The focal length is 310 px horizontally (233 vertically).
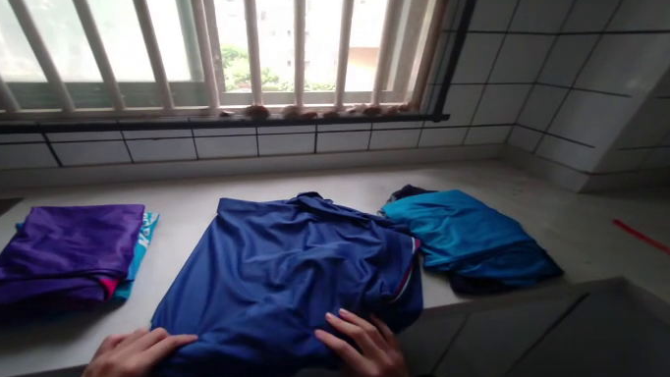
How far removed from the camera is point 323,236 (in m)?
0.558

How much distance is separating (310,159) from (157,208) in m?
0.403

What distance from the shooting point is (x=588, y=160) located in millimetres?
792

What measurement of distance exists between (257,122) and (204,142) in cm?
14.5

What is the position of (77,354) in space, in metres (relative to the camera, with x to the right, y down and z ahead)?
(-0.311, 0.265, 0.358)

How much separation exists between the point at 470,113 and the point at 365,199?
462 mm

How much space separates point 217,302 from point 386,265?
0.252 metres

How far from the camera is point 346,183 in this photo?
31.40 inches

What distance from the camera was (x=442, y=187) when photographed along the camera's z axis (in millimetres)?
815

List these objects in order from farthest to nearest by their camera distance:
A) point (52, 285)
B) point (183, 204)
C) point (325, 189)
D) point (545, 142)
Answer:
point (545, 142)
point (325, 189)
point (183, 204)
point (52, 285)

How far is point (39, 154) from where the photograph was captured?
625 millimetres

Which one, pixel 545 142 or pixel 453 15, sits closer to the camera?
pixel 453 15

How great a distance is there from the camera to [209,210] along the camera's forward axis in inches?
24.62

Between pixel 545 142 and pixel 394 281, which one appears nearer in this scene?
pixel 394 281

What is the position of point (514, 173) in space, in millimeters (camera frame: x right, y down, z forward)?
(495, -58, 906)

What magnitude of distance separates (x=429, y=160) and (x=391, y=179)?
0.189 m

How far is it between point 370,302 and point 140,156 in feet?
2.131

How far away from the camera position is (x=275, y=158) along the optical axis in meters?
0.799

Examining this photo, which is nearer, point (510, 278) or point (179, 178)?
point (510, 278)

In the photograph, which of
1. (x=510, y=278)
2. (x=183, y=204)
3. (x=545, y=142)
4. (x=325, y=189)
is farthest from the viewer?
(x=545, y=142)

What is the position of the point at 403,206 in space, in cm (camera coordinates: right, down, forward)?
(13.1, 4.4, 61.4)

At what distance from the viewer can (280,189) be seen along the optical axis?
75.0 centimetres

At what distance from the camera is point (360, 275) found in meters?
0.443
